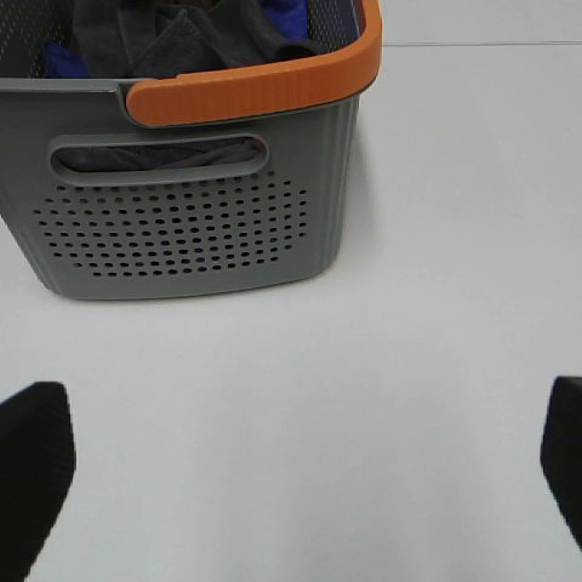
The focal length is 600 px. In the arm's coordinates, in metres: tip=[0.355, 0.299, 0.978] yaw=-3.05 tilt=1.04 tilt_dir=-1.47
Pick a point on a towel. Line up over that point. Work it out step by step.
Towel: pixel (170, 44)
Where the gripper would land: below the image
Gap right in the image ≈ -0.105 m
Gap up in the image ≈ 0.368 m
Image right, in the arm's axes = (cos(yaw), sin(yaw)) = (cos(-3.05), sin(-3.05)) = (-0.996, -0.091)
Image up, in the arm's axes = (-sin(yaw), cos(yaw)) = (0.091, -0.996)
Move = gap right × image right + gap up × image up = -0.105 × (-0.996, -0.091) + 0.368 × (0.091, -0.996) = (0.138, -0.357) m
New position = tip + move = (0.355, 0.299) + (0.138, -0.357) = (0.493, -0.058) m
Length of the move = √(0.138² + (-0.357)²) = 0.383 m
Already lined up (within 0.02 m)? 0.383 ≥ 0.02, so no
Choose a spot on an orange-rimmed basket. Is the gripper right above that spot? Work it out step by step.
Orange-rimmed basket: pixel (250, 101)
Where the gripper would land: below the image
Gap right in the image ≈ -0.030 m
Gap up in the image ≈ 0.210 m
Image right, in the arm's axes = (cos(yaw), sin(yaw)) = (cos(-3.05), sin(-3.05)) = (-0.996, -0.091)
Image up, in the arm's axes = (-sin(yaw), cos(yaw)) = (0.091, -0.996)
Move = gap right × image right + gap up × image up = -0.030 × (-0.996, -0.091) + 0.210 × (0.091, -0.996) = (0.049, -0.206) m
New position = tip + move = (0.355, 0.299) + (0.049, -0.206) = (0.404, 0.093) m
Length of the move = √(0.049² + (-0.206)²) = 0.212 m
Lined up (within 0.02 m)? 0.212 ≥ 0.02, so no
